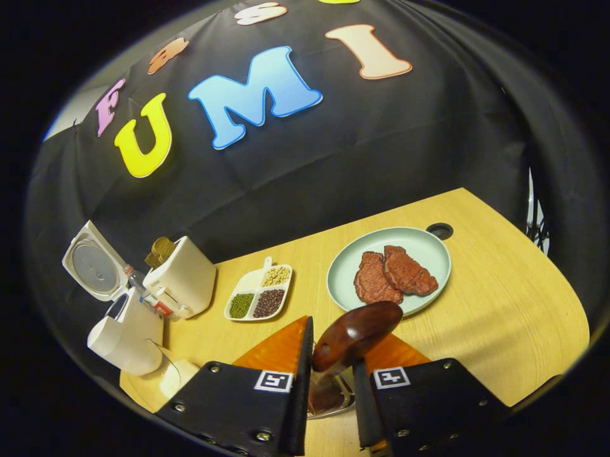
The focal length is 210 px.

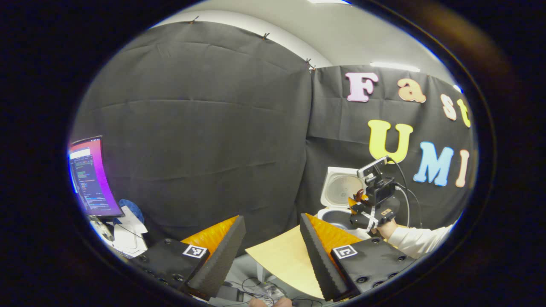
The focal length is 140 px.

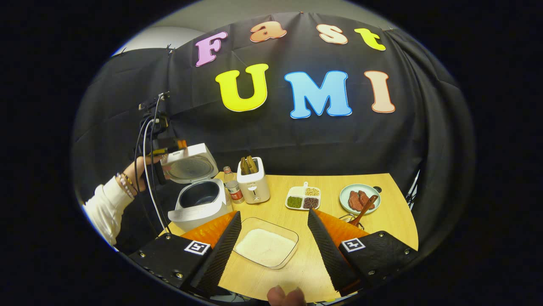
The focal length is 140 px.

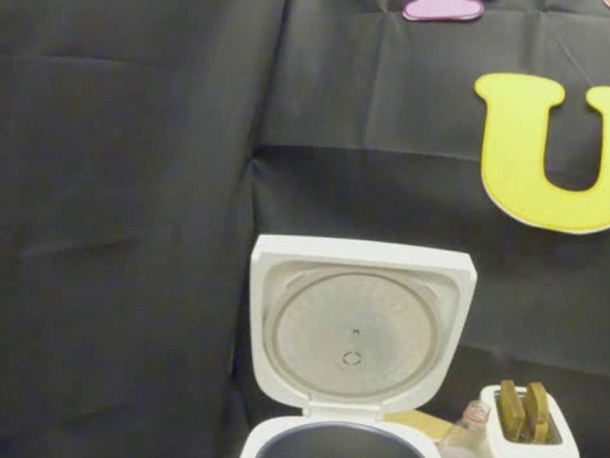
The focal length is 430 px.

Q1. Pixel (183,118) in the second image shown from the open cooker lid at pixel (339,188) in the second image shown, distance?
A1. The vector from pixel (183,118) in the second image shown to the open cooker lid at pixel (339,188) in the second image shown has a length of 90.2 cm.

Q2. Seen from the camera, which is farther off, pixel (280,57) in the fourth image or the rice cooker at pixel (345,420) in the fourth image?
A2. Seen from the camera, of pixel (280,57) in the fourth image and the rice cooker at pixel (345,420) in the fourth image the further one is pixel (280,57) in the fourth image.

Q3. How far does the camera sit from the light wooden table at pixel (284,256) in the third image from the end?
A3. The image puts the light wooden table at pixel (284,256) in the third image from the end at a depth of 48.0 cm.

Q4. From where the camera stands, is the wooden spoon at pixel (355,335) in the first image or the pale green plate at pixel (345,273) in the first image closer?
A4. From the camera's viewpoint, the closer of the wooden spoon at pixel (355,335) in the first image and the pale green plate at pixel (345,273) in the first image is the wooden spoon.

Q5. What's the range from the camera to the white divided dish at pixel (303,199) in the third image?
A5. The range from the camera to the white divided dish at pixel (303,199) in the third image is 56.9 cm.

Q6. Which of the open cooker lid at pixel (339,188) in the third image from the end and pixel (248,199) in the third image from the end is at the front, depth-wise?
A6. The nearer to the camera, of the open cooker lid at pixel (339,188) in the third image from the end and pixel (248,199) in the third image from the end, is the open cooker lid at pixel (339,188) in the third image from the end.

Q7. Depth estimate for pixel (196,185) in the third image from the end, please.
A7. Looking through the camera, pixel (196,185) in the third image from the end is about 63.3 cm away.

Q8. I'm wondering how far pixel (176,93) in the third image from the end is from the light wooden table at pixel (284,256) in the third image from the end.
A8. In the real scene, the light wooden table at pixel (284,256) in the third image from the end and pixel (176,93) in the third image from the end are separated by 103.1 cm, point to point.

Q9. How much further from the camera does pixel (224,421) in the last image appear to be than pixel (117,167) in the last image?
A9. The additional distance from the camera to pixel (224,421) in the last image, beyond pixel (117,167) in the last image, is 26.1 cm.

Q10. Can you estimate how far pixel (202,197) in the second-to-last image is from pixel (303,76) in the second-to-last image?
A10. The estimated distance from pixel (202,197) in the second-to-last image to pixel (303,76) in the second-to-last image is 83.9 cm.

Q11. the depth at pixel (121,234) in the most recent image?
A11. The distance between the lens and pixel (121,234) in the most recent image is 79.5 cm.

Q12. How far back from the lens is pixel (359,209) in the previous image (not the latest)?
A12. The depth of pixel (359,209) in the previous image (not the latest) is 43.6 cm.

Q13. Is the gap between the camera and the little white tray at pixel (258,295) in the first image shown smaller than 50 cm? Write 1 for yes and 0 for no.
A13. 1

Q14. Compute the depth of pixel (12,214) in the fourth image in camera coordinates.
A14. Relative to the camera, pixel (12,214) in the fourth image sits at a depth of 61.5 cm.

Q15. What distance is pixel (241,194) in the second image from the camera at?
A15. From the lens, pixel (241,194) in the second image is about 83.9 cm away.

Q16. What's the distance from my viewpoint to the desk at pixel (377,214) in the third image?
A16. From the lens, the desk at pixel (377,214) in the third image is about 38.7 cm away.

